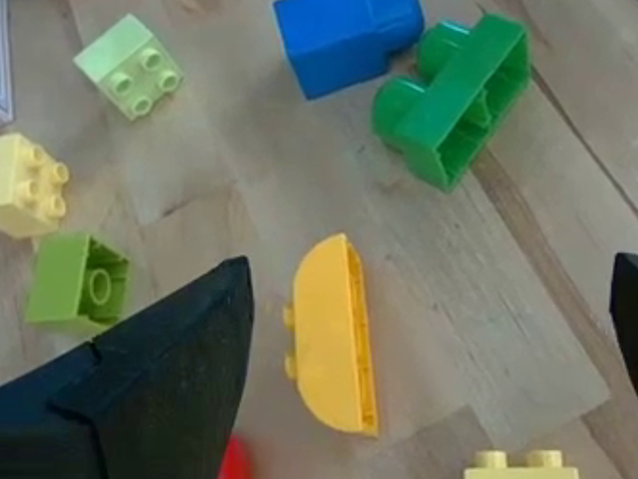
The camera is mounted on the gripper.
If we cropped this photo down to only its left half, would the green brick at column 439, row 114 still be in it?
no
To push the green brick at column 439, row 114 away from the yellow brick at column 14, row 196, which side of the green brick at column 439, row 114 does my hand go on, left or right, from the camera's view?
left
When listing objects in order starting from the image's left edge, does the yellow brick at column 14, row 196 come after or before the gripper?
before
